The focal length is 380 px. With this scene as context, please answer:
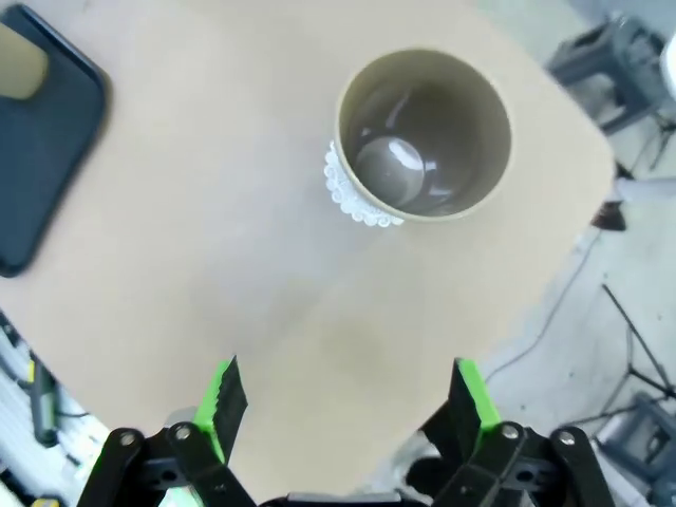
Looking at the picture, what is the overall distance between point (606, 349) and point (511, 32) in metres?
1.242

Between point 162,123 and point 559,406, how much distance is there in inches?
60.51

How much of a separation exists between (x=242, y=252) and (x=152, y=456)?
0.821 feet

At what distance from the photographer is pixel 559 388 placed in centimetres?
122.8

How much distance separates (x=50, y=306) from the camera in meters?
0.337

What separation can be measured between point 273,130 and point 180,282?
162 mm

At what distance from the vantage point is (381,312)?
334 millimetres

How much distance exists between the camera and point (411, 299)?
1.092ft

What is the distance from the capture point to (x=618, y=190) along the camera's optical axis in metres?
0.732

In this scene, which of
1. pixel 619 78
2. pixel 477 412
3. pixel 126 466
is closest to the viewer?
pixel 126 466

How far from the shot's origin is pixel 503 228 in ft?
1.065

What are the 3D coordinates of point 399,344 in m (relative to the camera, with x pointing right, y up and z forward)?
(0.055, -0.073, 0.338)

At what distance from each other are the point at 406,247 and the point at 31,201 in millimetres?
404

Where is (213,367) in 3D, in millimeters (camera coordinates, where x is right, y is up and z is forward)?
(-119, -98, 342)

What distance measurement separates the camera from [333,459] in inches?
13.94

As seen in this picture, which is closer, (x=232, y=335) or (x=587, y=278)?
(x=232, y=335)

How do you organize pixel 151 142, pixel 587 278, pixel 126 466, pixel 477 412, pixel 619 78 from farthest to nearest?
pixel 587 278
pixel 619 78
pixel 151 142
pixel 477 412
pixel 126 466

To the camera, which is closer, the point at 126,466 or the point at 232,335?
the point at 126,466

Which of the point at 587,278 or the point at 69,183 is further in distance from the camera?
the point at 587,278

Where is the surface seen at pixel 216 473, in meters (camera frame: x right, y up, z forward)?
(-0.030, -0.051, 0.080)

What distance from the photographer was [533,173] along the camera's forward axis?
1.045 ft

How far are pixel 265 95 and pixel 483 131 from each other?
0.665 ft

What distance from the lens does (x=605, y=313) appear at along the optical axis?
3.907 feet
